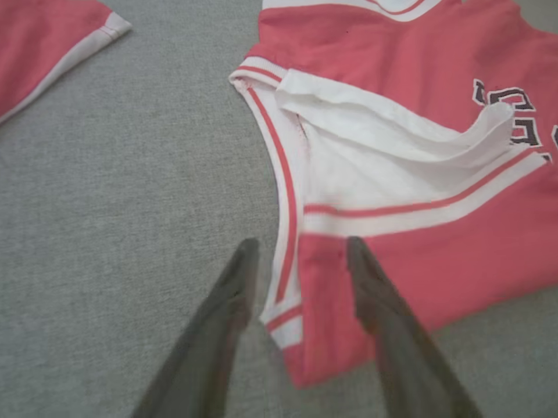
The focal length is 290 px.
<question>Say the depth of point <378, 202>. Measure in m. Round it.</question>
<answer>0.13 meters.</answer>
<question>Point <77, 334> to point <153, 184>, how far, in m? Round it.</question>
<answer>0.07 meters.</answer>
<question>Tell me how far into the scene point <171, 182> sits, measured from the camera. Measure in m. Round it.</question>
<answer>0.14 meters.</answer>
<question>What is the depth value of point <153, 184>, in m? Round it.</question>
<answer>0.14 meters.</answer>
